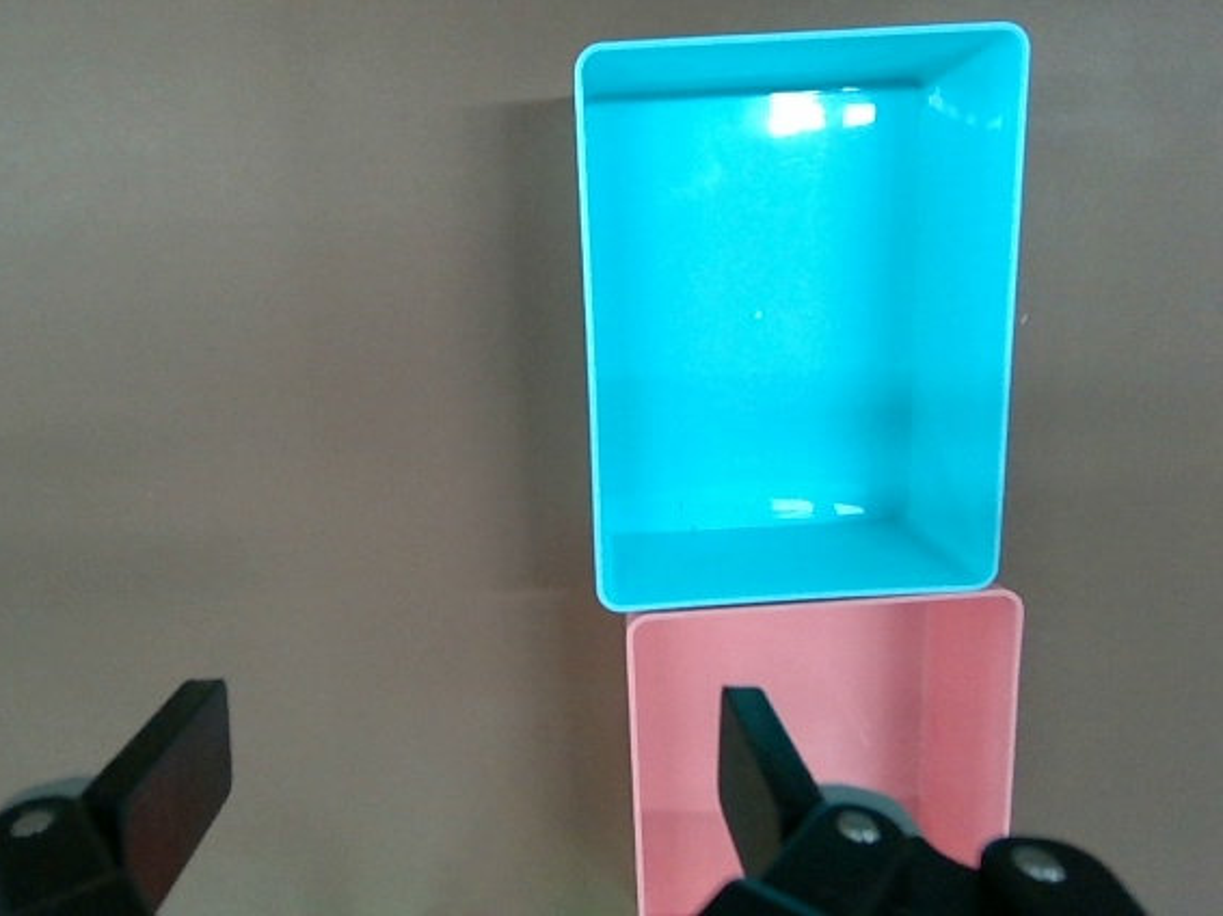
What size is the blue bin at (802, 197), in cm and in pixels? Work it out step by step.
True size ≈ 31.7 cm
Edge pixels: (800, 33), (825, 597)
Size in pixels = √((825 − 800)² + (597 − 33)²) = 565 px
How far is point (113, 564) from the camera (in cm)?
58.9
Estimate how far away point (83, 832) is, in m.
0.106
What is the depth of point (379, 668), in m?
0.605
